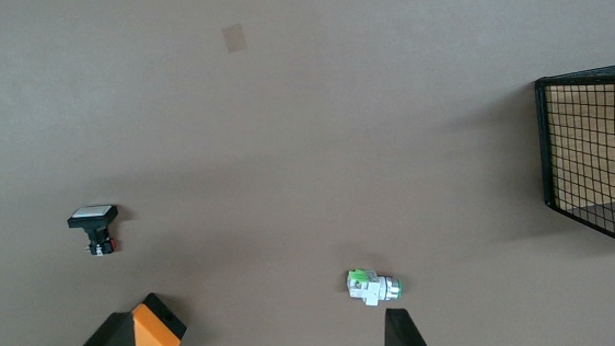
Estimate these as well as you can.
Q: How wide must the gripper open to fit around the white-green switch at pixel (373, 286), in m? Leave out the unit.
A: 0.040
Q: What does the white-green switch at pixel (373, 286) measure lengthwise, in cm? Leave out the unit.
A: 6.7
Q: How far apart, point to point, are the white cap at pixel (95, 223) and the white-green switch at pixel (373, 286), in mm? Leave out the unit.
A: 342
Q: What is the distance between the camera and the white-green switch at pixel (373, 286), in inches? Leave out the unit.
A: 19.9
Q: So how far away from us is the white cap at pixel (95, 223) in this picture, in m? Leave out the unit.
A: 0.509
